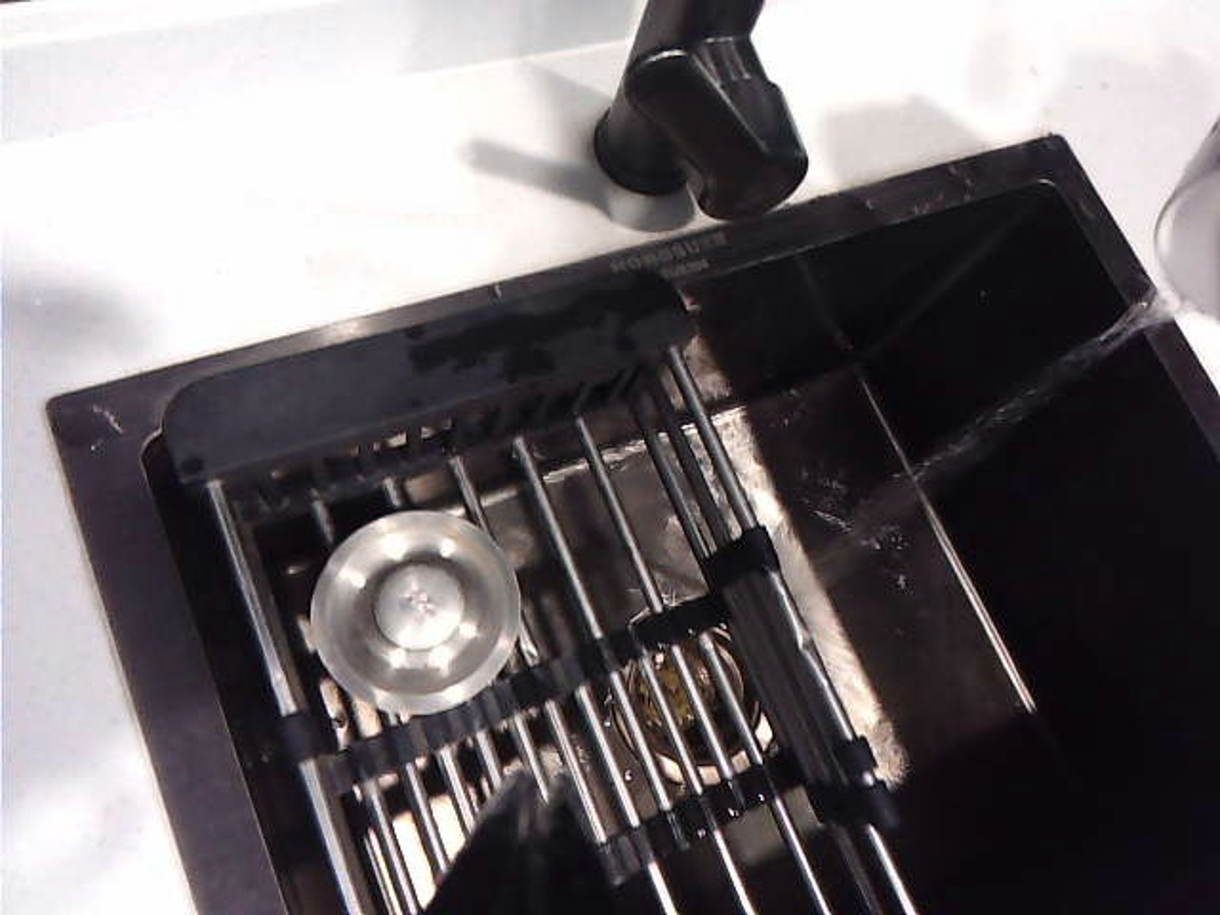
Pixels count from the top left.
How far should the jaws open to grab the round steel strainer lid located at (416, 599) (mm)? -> 85
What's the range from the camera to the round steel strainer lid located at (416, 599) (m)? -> 0.363
